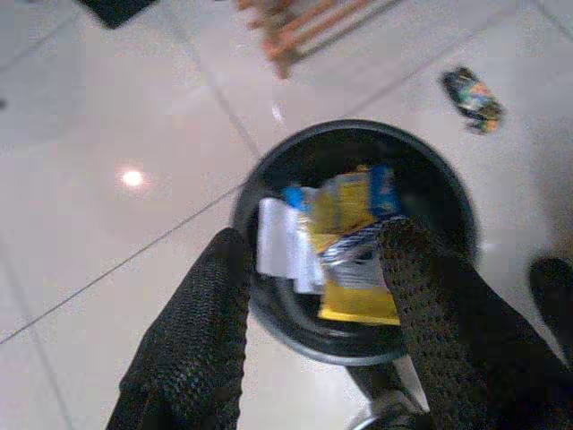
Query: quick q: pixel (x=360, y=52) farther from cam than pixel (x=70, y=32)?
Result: no
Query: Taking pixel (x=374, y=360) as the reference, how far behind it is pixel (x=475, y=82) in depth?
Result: approx. 21.6 cm
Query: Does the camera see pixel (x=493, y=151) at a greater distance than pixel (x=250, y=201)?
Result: yes
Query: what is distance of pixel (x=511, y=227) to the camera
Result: approx. 58.3 cm
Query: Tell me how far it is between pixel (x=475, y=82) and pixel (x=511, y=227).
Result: approx. 24.8 cm
